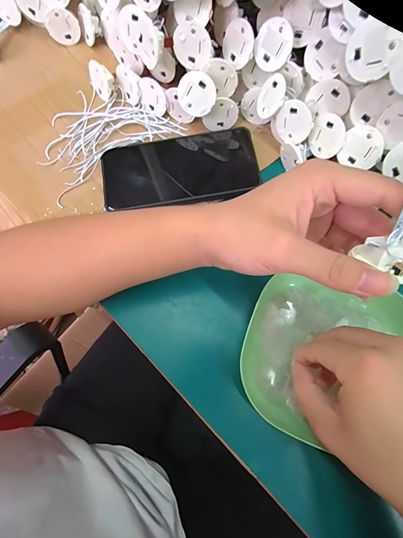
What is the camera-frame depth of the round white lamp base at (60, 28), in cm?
34.2
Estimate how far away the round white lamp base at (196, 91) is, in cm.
28.2
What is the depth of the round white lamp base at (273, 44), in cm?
26.2
